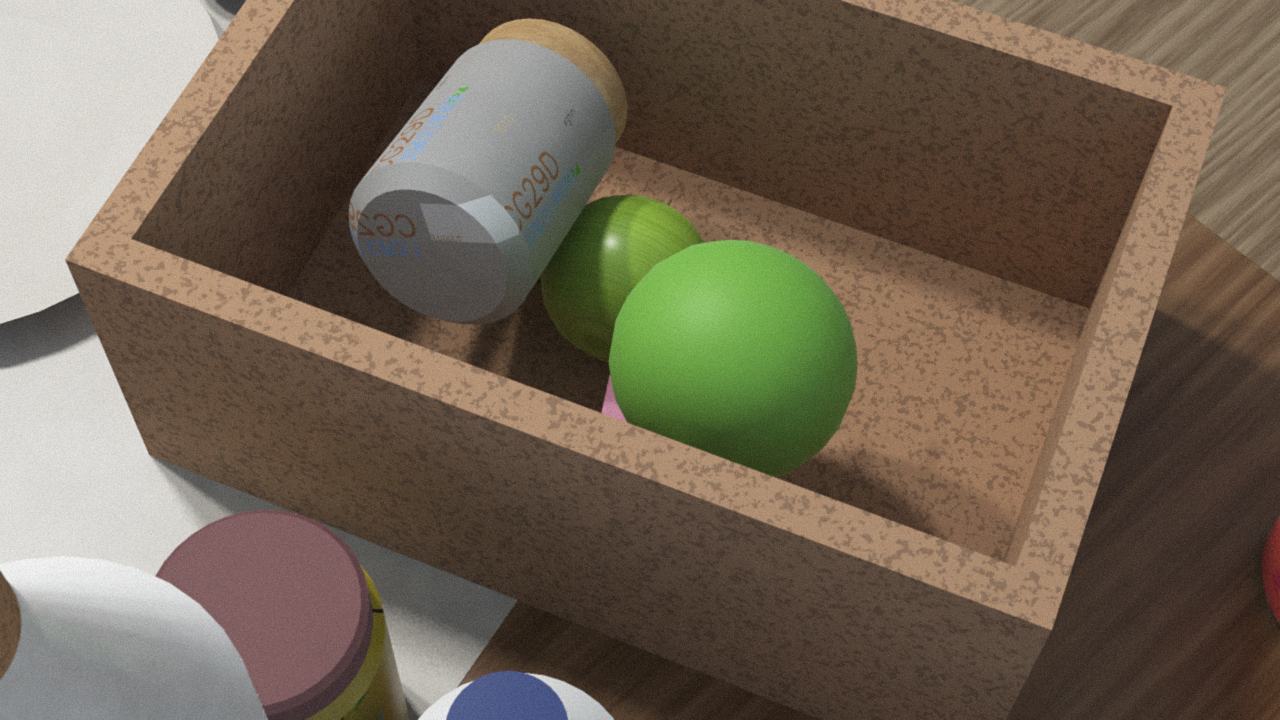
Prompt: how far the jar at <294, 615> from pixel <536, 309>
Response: ~20.2cm

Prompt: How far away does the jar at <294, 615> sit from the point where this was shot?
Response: Estimated at 51.1cm.

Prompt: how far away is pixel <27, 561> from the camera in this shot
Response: It's 35.9cm away.

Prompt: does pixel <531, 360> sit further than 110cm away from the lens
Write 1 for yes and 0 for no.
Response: 0

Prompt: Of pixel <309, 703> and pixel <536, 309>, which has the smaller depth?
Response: Pixel <309, 703>, by the look of it.

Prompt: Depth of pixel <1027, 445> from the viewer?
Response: Roughly 65.8cm from the viewpoint.

